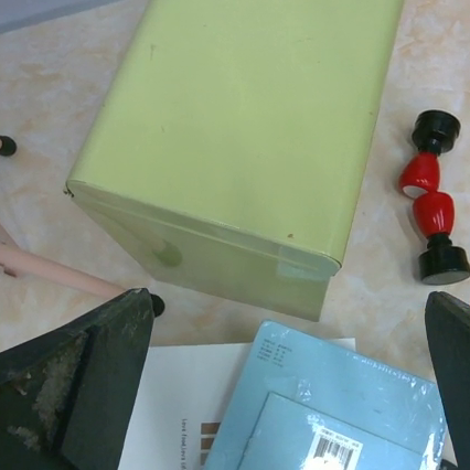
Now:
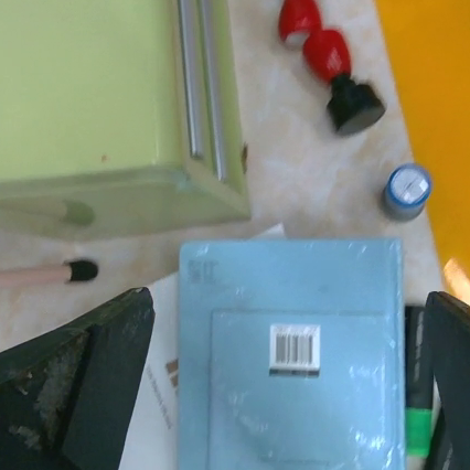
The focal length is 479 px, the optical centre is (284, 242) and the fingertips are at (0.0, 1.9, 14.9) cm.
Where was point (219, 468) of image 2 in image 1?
out of view
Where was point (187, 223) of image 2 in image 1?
[260, 302]
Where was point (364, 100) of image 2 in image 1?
[455, 263]
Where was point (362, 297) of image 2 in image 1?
[408, 432]
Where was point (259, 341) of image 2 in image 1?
[304, 435]
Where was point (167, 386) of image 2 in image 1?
[195, 445]
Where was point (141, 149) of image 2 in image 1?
[319, 239]
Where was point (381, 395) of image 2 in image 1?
out of view
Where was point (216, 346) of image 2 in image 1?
[262, 424]
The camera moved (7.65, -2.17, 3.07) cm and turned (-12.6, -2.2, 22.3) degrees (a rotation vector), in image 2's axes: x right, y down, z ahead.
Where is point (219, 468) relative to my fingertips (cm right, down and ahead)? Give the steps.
Same point in image 1: out of view, so can't triangulate
Estimated depth ≈ 30.9 cm
Right of the camera ≈ -4.3 cm
Down from the camera ≈ 14.7 cm
Offset = (right, down, depth) - fingertips = (-4.3, 14.7, 30.9) - (0.0, 1.9, 14.9) = (-4.3, 12.8, 16.0) cm
Between the fingers? no
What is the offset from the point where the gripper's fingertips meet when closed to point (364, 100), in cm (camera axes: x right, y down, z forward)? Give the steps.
Same point in image 1: (455, 263)
Lens distortion: small
Without the rotation = (455, 263) rotated by (12.6, 2.2, -22.3) degrees = (455, 85)
Parallax in x = 455 - 364 = 91 px
Pixels from centre = 455 - 284 = 171 px
Depth = (focal length · move right - pixels from centre · move ahead) / parallax = (479 · 7.65 - 171 · 3.07) / 91 = (3664.35 - 524.97) / 91 = 3139.38 / 91 = 34.5 cm
Right of the camera = (x - centre x) · depth / focal length = (364 - 284) · 34.5 / 479 = 5.8 cm
Down from the camera = (y - centre y) · depth / focal length = (100 - 242) · 34.5 / 479 = -10.2 cm
Offset = (right, down, depth) - fingertips = (5.8, -10.2, 34.5) - (0.0, 1.9, 14.9) = (5.8, -12.1, 19.6) cm
Between the fingers? no
